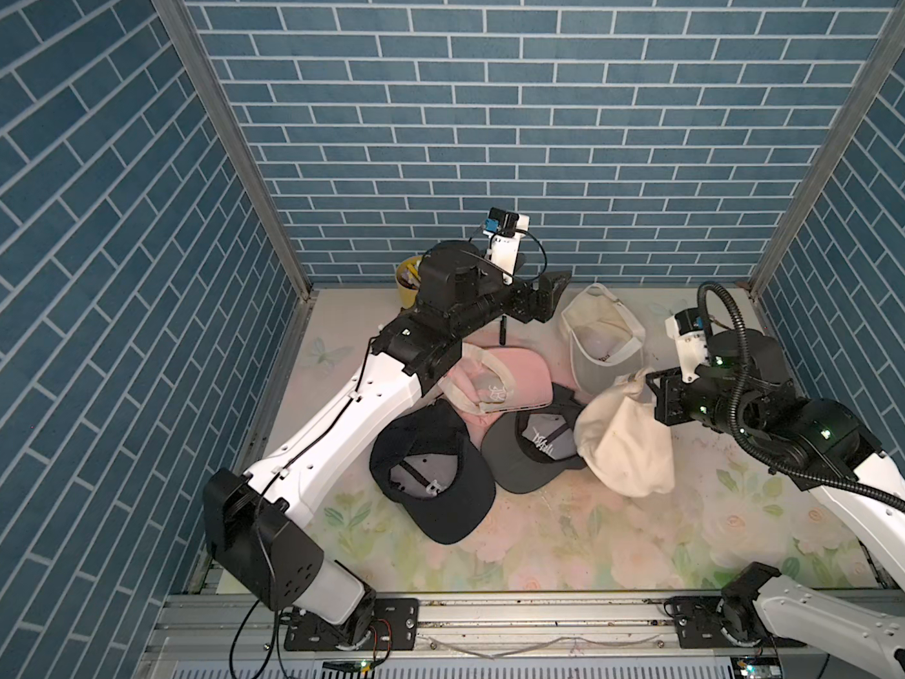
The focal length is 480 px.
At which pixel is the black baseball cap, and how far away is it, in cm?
(469, 484), 87.9 cm
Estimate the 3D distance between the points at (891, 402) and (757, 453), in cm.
55.7
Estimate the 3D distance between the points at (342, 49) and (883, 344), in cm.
109.4
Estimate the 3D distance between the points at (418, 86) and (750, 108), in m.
0.64
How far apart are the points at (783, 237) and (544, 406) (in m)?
0.71
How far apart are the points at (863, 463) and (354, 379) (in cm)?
50.1
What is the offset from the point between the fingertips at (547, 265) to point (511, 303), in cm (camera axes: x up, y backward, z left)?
-5.9, 7.1, 5.3
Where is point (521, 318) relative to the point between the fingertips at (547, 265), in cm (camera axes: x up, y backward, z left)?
-8.0, 6.2, 4.0
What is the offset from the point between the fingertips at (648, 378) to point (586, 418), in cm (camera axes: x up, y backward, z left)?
-7.2, -7.1, 8.1
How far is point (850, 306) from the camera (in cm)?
93.3
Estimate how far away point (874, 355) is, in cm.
86.8
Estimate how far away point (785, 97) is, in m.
0.91
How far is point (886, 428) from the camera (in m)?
0.85
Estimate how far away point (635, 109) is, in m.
0.91
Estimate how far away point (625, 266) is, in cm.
122.9
